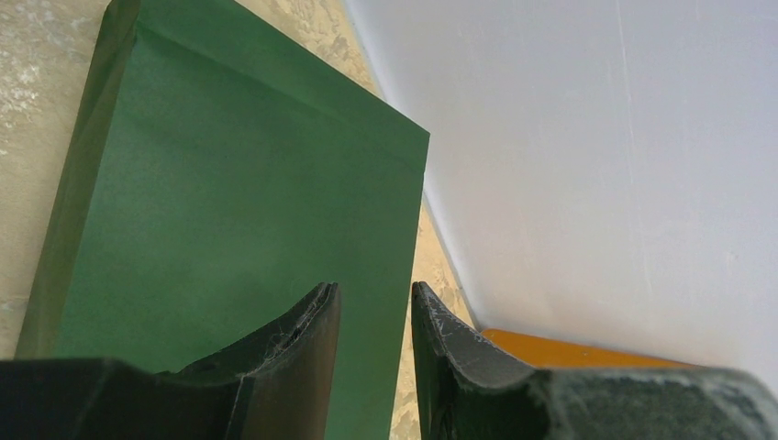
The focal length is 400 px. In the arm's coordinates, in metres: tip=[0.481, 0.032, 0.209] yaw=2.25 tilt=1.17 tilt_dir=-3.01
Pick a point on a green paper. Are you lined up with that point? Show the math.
Green paper: pixel (238, 196)
Where the gripper would land if lowered vertically: (228, 274)
Offset right in the image ≈ 0.004 m
Offset up in the image ≈ 0.043 m
Image right, in the arm's axes = (cos(yaw), sin(yaw)) = (cos(2.25), sin(2.25)) = (-0.628, 0.778)
Image up, in the arm's axes = (-sin(yaw), cos(yaw)) = (-0.778, -0.628)
Move = offset right × image right + offset up × image up = 0.004 × (-0.628, 0.778) + 0.043 × (-0.778, -0.628) = (-0.036, -0.024) m
New position = tip + move = (0.481, 0.032) + (-0.036, -0.024) = (0.445, 0.008) m
Length of the move = √((-0.036)² + (-0.024)²) = 0.043 m
Lined up (within 0.02 m)? 0.043 ≥ 0.02, so no
